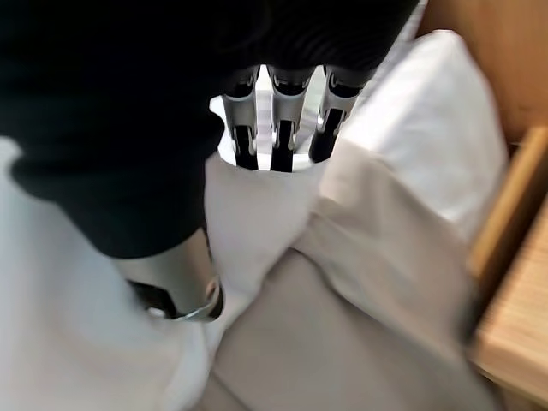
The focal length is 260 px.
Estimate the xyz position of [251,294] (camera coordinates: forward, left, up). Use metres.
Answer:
(0.135, 0.008, -0.042)

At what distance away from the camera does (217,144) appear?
0.209 ft

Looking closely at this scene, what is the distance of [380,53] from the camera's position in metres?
0.071

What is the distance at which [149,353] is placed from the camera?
0.101m

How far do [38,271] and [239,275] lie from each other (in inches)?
2.93

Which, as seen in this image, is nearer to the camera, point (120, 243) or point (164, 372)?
point (120, 243)

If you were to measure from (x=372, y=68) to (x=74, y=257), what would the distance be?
0.111 metres

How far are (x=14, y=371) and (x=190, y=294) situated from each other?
59mm

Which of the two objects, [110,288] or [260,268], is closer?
[110,288]

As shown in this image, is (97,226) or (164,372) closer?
(97,226)

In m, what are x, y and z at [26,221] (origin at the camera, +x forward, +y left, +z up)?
(0.073, 0.068, -0.002)

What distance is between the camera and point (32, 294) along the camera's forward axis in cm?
7.6

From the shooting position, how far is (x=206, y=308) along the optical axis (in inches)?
3.47

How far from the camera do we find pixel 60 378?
0.082 m

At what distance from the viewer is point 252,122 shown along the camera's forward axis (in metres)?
0.127

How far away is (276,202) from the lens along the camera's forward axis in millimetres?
127

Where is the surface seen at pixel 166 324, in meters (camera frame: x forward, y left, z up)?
(0.103, 0.040, -0.044)

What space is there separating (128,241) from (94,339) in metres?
0.050

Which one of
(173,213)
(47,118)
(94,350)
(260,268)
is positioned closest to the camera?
(47,118)

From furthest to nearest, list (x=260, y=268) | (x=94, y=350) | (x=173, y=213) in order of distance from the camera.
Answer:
1. (x=260, y=268)
2. (x=94, y=350)
3. (x=173, y=213)

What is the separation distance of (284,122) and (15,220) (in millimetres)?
110

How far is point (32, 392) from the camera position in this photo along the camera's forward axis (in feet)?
0.254

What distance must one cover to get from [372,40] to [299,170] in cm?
7.2
